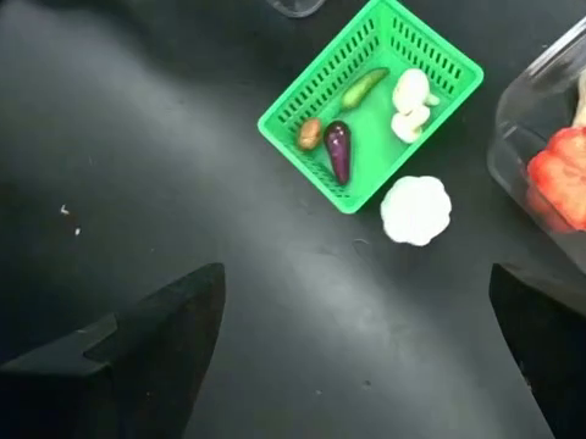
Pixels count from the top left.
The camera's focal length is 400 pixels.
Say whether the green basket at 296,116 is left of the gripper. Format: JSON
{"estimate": true}
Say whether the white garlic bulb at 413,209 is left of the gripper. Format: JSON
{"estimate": false}
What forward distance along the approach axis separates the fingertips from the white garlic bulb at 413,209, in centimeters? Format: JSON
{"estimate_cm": 21.0}
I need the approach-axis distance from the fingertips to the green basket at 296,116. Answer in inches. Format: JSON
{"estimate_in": 10.6}
